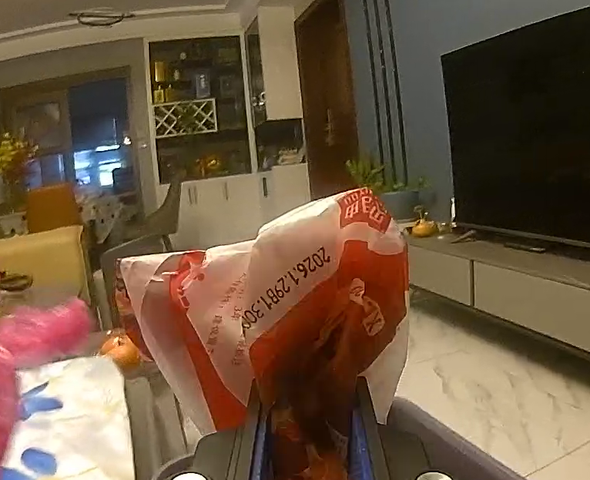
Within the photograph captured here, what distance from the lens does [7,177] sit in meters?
3.400

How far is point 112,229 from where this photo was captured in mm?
3422

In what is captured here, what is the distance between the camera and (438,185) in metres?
2.547

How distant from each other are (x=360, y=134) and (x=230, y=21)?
2.403 meters

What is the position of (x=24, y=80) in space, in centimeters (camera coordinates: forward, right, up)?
(438.9, -293.0, 178.5)

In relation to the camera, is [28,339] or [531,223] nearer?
[28,339]

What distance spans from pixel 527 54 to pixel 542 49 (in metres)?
0.080

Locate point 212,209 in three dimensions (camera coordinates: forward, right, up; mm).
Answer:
(4942, -863, 319)

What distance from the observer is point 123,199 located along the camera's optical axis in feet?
15.567

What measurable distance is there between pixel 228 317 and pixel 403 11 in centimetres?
289.3

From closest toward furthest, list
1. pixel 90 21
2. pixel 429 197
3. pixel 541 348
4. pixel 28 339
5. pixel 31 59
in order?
pixel 28 339 → pixel 541 348 → pixel 429 197 → pixel 90 21 → pixel 31 59

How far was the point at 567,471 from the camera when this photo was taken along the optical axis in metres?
0.923

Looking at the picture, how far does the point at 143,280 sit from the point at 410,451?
7.6 centimetres

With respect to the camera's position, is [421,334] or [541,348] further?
[421,334]

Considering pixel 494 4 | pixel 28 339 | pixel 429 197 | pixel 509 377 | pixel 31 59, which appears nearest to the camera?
pixel 28 339

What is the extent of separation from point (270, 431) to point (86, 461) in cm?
30.0

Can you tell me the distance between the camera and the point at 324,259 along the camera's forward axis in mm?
105

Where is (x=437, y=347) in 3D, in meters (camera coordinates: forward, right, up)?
(1.838, 0.579, -0.431)

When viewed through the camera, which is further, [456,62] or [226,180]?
[226,180]

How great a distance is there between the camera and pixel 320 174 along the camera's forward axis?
4385 millimetres

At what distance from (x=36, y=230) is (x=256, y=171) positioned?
8.585 ft

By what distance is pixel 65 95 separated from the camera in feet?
14.963

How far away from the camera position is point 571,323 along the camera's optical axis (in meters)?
1.246
